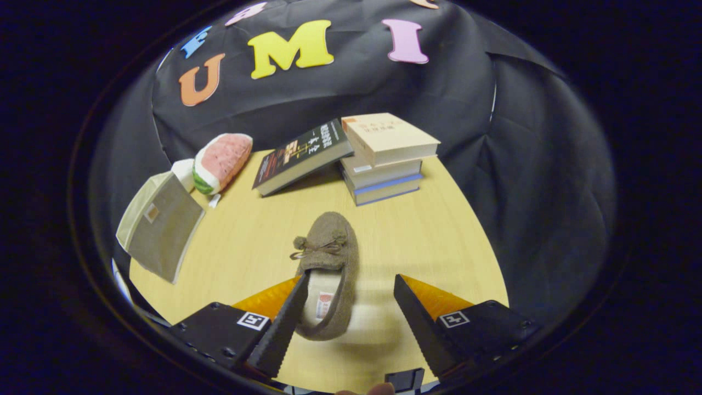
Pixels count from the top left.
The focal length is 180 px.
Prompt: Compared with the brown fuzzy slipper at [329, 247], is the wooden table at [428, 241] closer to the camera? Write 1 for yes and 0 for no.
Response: 0

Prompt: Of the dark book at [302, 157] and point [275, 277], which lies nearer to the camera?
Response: point [275, 277]

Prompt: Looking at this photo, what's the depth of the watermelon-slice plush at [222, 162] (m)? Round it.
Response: Roughly 0.41m from the viewpoint.

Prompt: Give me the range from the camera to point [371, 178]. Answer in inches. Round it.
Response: I'd estimate 14in.

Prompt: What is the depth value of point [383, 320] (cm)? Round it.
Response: 19cm, roughly.

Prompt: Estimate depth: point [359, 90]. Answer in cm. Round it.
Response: 55cm or so.

